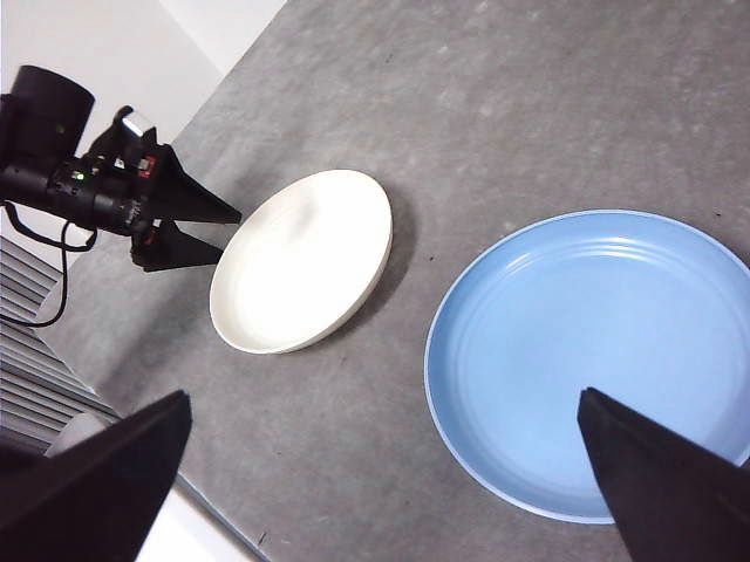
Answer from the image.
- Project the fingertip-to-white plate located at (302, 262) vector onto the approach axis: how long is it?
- around 37.8cm
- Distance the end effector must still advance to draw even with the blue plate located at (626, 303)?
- around 20.5cm
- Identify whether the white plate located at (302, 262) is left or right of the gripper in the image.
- left
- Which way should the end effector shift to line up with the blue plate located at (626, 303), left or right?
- right
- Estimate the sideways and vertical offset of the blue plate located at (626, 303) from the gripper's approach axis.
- right: 15.3cm / down: 6.5cm
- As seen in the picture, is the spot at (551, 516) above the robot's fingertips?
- no
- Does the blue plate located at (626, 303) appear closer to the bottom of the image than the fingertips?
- no
